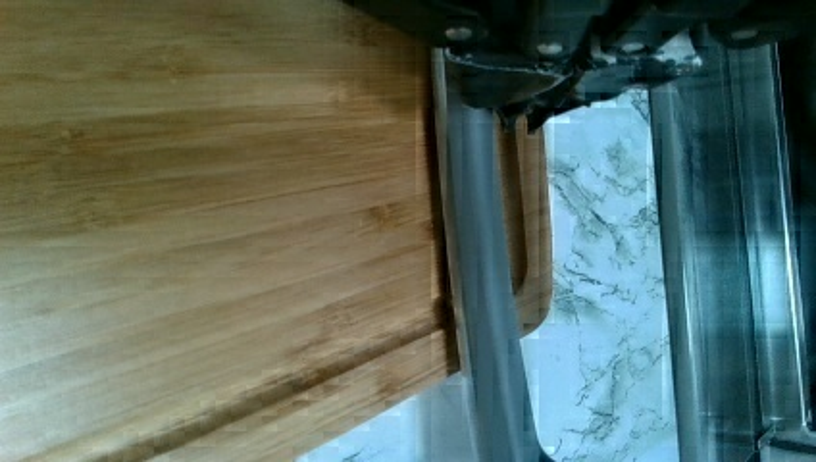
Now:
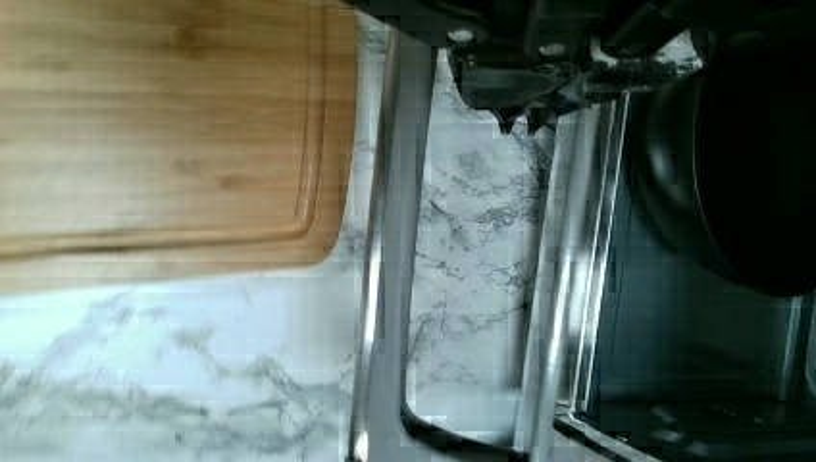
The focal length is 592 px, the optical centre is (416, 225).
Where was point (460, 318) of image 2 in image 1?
[641, 351]
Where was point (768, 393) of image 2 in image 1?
out of view
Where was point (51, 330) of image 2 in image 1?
out of view
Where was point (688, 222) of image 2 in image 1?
out of view
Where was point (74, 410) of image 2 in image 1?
out of view
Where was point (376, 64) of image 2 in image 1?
hidden
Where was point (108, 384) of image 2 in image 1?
out of view
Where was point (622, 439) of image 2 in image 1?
out of view
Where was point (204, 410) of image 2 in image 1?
out of view
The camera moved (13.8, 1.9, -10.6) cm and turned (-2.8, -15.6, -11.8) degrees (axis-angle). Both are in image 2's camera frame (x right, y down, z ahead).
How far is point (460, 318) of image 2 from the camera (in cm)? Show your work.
Match in image 1: (641, 351)
Lens distortion: small
Corrected for the turn = (641, 351) rotated by (2.8, 15.6, 11.8) degrees = (812, 405)
Disparity in x = 812 - 460 = 352 px
Pixels from centre = 812 - 416 = 396 px
Depth = (focal length * move right - pixels from centre * move ahead) / disparity = (592 * 13.8 - 396 * (-10.6)) / 352 = (8169.6 - (-4197.6)) / 352 = 12367.2 / 352 = 35.1 cm
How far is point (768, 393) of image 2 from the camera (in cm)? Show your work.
Match in image 1: out of view, so can't triangulate
Depth ≈ 41.2 cm
